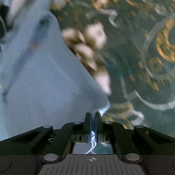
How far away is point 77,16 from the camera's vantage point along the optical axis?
0.249 metres

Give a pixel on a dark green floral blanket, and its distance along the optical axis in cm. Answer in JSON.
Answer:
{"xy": [167, 42], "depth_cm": 15.5}

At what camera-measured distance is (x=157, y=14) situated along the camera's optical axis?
0.161 metres

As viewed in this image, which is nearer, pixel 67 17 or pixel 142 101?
pixel 142 101

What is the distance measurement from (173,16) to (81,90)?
177 millimetres

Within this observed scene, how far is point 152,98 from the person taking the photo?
165 millimetres

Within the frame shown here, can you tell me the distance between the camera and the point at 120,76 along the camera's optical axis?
19.2 cm

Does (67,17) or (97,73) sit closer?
(97,73)

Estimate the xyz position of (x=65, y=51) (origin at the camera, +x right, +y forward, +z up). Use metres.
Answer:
(-0.042, 0.255, 0.068)

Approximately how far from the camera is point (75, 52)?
0.805 ft

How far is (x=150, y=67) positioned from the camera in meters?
0.169

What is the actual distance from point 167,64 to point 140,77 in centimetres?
4.1

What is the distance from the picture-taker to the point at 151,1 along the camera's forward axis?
165mm

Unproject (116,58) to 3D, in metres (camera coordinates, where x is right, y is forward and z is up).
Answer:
(0.042, 0.198, 0.043)

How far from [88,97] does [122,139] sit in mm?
136

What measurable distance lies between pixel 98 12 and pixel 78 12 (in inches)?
1.98

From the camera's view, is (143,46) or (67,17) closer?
(143,46)

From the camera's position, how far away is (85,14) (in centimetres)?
23.8
